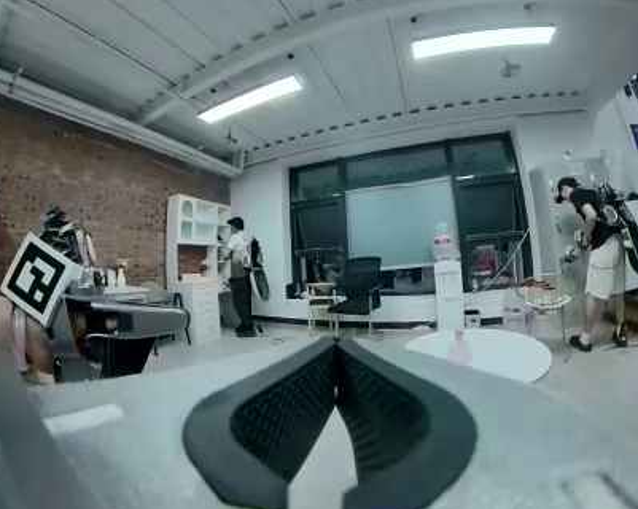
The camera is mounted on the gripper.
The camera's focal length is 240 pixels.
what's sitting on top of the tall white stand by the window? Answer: a water bottle is on top of the white stand.
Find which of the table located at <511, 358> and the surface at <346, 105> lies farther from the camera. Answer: the surface at <346, 105>
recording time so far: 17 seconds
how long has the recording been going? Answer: it's been going for 17 seconds.
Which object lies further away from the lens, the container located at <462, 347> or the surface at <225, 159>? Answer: the surface at <225, 159>
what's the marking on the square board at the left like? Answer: black and white blocky marker
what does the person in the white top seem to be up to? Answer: they seem to be handling something at the white shelving unit.
